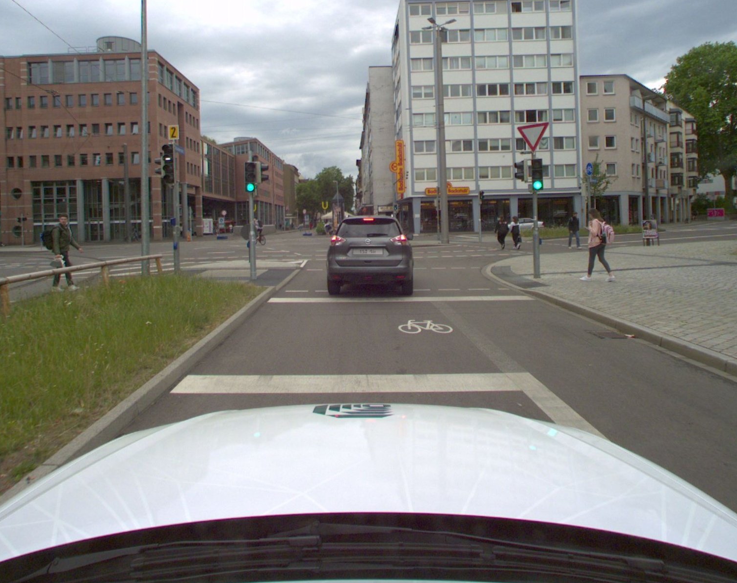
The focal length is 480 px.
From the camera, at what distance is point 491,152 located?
157 ft

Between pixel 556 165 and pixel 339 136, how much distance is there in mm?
29098

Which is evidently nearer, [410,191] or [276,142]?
[276,142]

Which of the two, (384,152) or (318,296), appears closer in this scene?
(318,296)

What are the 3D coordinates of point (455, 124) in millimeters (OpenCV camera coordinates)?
(8918, -16916, 47461)

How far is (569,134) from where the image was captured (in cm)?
4791

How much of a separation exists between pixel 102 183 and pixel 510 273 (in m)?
48.6

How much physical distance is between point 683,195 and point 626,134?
2484 cm

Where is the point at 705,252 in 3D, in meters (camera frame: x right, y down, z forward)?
(11.83, -1.42, 17.32)

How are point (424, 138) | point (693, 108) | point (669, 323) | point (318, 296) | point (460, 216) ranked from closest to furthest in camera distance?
1. point (669, 323)
2. point (318, 296)
3. point (424, 138)
4. point (460, 216)
5. point (693, 108)

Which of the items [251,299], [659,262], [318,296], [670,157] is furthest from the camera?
[670,157]

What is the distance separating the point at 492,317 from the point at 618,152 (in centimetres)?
4941

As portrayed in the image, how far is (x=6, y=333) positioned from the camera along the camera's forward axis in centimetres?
460

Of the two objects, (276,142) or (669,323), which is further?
(276,142)

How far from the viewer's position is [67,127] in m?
47.9

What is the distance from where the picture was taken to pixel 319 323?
742cm

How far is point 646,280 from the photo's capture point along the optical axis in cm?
1107

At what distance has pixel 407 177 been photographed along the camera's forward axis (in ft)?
162

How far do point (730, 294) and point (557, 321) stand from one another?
4.07 meters

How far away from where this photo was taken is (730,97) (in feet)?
242

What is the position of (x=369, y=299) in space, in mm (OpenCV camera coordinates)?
(-6, 139, 9528)

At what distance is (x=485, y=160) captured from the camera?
48002 mm

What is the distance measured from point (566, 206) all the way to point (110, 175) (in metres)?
50.3
